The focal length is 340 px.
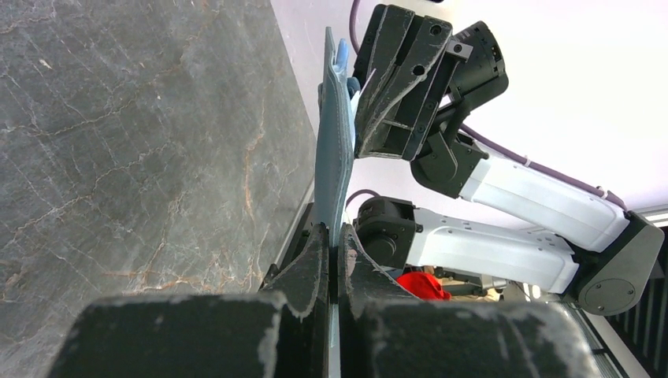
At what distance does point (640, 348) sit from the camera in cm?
341.2

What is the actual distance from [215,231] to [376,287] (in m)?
0.235

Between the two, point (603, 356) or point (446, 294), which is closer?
point (446, 294)

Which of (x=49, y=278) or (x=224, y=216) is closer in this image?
(x=49, y=278)

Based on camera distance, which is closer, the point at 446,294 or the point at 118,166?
the point at 118,166

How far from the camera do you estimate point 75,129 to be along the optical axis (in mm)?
182

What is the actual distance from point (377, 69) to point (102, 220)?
0.190 m

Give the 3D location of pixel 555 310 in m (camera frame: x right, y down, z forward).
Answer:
(0.021, 0.012, 0.033)

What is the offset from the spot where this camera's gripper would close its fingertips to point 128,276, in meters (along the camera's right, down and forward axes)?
(-0.120, 0.031, 0.046)

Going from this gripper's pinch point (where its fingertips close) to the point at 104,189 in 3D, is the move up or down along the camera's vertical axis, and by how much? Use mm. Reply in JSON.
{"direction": "up", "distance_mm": 19}

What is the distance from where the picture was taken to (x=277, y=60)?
0.541 metres

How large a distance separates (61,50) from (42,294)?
0.129 metres

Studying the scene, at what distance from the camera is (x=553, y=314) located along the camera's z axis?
0.106ft

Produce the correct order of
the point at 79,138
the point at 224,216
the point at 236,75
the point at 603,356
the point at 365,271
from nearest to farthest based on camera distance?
the point at 365,271, the point at 79,138, the point at 224,216, the point at 236,75, the point at 603,356

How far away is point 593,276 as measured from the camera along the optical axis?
1.260 feet

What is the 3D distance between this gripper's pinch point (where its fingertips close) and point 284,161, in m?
0.341

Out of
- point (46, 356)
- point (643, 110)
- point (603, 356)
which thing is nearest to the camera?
point (46, 356)

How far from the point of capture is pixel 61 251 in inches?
6.41

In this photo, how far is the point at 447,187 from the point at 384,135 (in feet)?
0.469

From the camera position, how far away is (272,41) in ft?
1.746

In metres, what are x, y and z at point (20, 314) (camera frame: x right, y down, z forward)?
(-0.134, 0.052, 0.142)

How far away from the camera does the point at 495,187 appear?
370mm

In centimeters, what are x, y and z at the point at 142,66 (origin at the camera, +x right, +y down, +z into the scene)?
(-14.1, -8.9, 24.2)

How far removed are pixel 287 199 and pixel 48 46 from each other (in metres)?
0.303

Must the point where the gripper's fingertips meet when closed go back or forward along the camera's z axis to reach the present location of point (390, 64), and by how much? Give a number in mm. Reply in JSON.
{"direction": "forward", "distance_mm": 83}

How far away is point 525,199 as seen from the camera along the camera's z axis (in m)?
0.374

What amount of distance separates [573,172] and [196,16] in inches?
28.20
